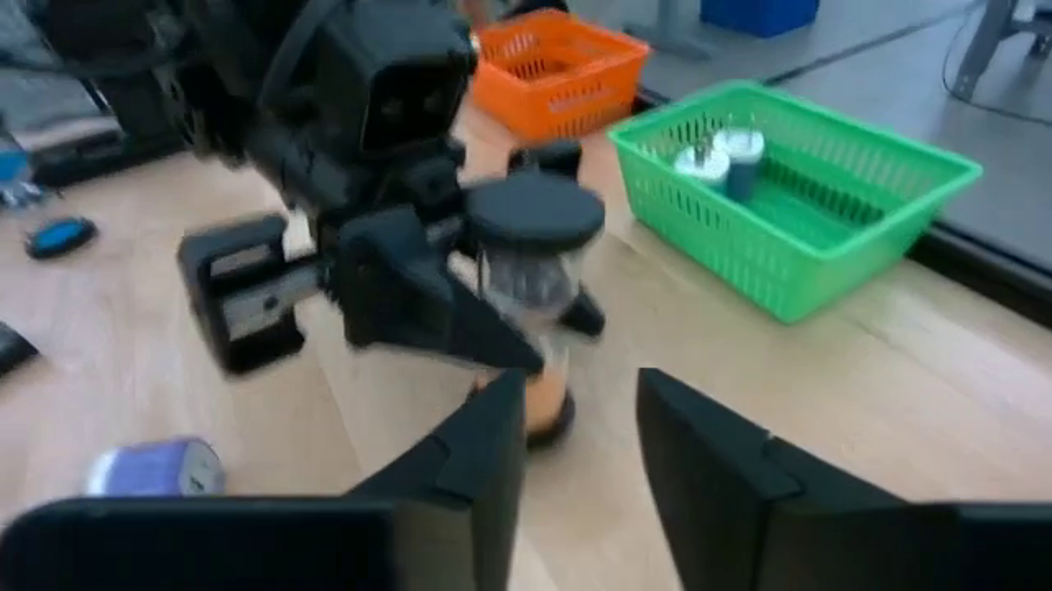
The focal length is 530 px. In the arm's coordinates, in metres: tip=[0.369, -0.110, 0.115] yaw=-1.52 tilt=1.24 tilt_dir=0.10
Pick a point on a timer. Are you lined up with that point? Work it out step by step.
Timer: pixel (535, 279)
Going straight down, the gripper lands: below the image
Offset right in the image ≈ -0.011 m
Offset up in the image ≈ 0.069 m
Image right, in the arm's axes = (cos(yaw), sin(yaw)) = (cos(-1.52), sin(-1.52)) = (0.051, -0.999)
Image up, in the arm's axes = (-sin(yaw), cos(yaw)) = (0.999, 0.051)
Move = offset right · image right + offset up · image up = -0.011 · (0.051, -0.999) + 0.069 · (0.999, 0.051) = (0.068, 0.015) m
Goal = tip + move = (0.369, -0.110) + (0.068, 0.015) = (0.437, -0.095) m
Length of the move = √(0.068² + 0.015²) = 0.070 m
Lined up (within 0.02 m)? 0.070 ≥ 0.02, so no
